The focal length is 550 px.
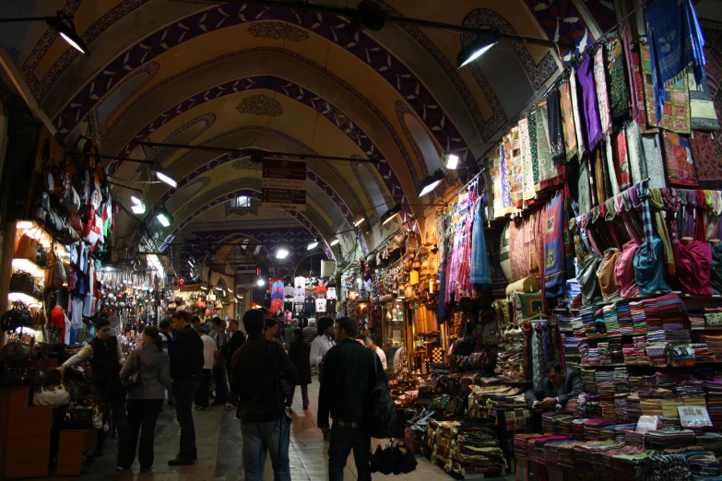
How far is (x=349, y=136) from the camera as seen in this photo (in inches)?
444

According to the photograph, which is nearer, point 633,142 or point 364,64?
point 633,142

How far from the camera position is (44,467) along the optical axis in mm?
5008

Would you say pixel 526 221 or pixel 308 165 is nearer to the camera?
pixel 526 221

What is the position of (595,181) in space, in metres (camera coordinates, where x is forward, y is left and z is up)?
(5.16, -2.18, 0.55)

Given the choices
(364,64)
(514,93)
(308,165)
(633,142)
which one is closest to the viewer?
(633,142)

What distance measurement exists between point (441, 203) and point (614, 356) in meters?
5.11

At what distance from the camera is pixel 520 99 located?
22.4ft

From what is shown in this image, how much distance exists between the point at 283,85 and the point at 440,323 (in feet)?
18.8

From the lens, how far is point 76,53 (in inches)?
277

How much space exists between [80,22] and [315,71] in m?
4.52

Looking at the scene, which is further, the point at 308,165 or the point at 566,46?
the point at 308,165

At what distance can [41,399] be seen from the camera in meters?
5.12

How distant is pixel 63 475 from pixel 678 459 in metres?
4.99

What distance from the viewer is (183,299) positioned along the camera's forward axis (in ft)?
54.8

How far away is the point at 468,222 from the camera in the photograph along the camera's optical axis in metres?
7.58

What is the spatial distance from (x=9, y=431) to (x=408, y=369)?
673 centimetres

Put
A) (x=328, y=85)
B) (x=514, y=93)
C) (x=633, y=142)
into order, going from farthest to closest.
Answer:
(x=328, y=85)
(x=514, y=93)
(x=633, y=142)

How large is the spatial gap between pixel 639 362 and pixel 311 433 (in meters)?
4.35

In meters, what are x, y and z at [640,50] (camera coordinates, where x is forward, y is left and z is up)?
(4.60, -2.32, 1.58)

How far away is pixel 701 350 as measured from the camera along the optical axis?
4.09 metres

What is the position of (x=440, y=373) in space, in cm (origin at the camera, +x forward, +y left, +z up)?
(812, -116, -196)

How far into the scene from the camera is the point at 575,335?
5184 millimetres
